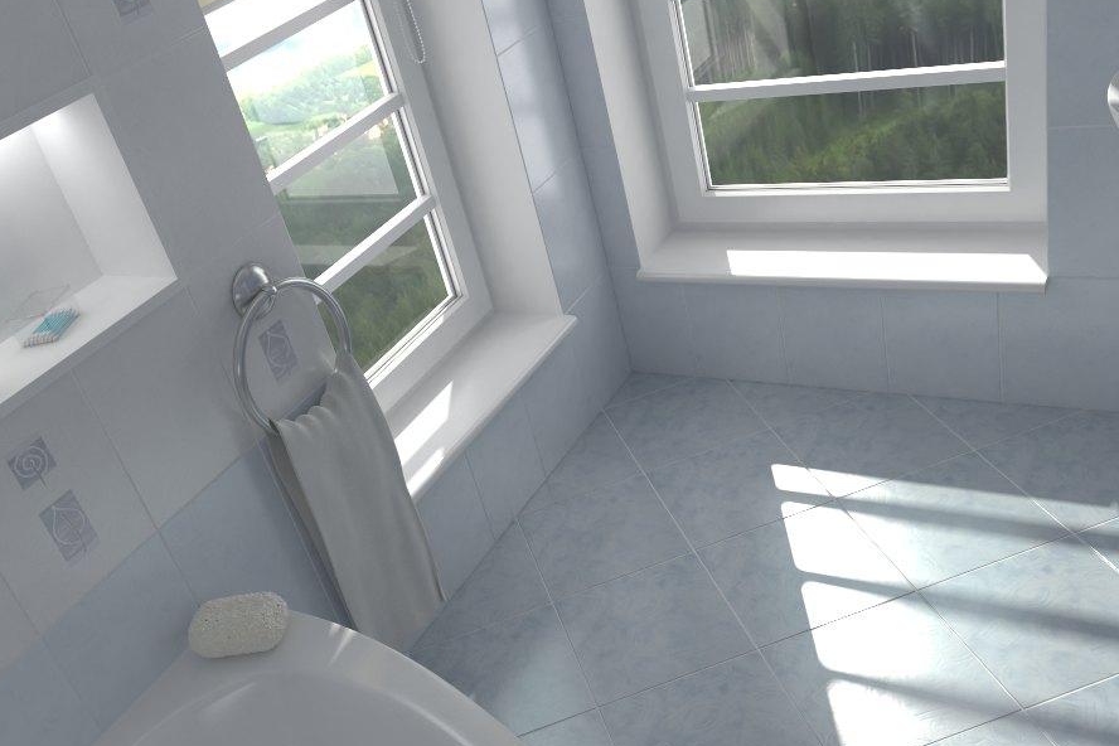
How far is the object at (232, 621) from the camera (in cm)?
187.8
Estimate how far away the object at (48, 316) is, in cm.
177.1
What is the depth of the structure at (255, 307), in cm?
201.4
